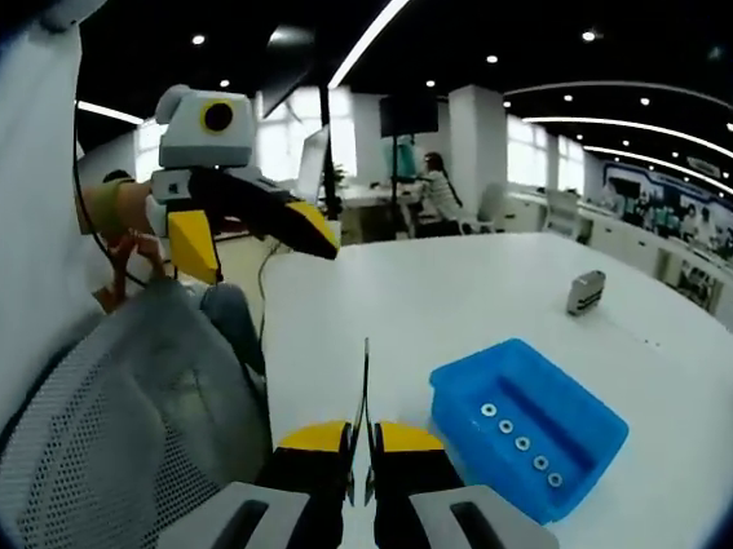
the point at 482,456 z distance from camera: 15.6cm
the point at 294,71–the point at 445,140 distance: 455.0cm
range to the point at 584,271: 58.9cm
